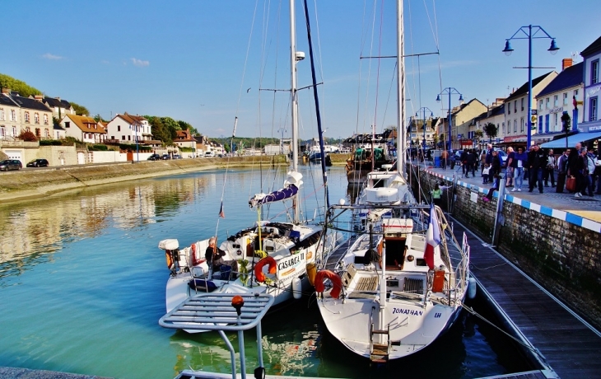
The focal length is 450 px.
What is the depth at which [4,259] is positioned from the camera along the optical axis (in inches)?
812

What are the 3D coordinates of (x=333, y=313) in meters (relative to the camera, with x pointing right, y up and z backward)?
(0.71, -2.71, -9.77)

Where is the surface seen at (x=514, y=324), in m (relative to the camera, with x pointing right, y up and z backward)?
(4.80, -3.02, -10.03)

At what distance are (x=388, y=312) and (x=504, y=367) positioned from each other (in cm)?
290

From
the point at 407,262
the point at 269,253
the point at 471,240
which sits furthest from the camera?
the point at 471,240

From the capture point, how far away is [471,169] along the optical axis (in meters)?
34.8

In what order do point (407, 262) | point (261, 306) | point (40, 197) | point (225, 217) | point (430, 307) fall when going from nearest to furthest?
point (261, 306)
point (430, 307)
point (407, 262)
point (225, 217)
point (40, 197)

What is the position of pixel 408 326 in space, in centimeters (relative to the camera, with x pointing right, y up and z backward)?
(226, -286, -930)

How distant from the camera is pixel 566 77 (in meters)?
45.2

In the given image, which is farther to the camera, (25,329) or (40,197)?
(40,197)

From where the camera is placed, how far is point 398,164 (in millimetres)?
18781

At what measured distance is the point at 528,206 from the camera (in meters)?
14.6

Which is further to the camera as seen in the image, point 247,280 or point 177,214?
point 177,214

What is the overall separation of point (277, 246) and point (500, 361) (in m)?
7.24

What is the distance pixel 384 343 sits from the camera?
910 centimetres

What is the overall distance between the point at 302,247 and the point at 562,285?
773 cm

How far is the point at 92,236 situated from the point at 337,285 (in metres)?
20.3

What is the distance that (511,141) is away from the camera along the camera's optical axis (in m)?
49.7

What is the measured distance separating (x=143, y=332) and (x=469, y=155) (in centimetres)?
2485

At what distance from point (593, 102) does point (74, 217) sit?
3881cm

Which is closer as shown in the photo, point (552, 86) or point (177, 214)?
point (177, 214)

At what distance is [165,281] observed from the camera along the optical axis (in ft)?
55.2

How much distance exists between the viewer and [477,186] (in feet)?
73.1
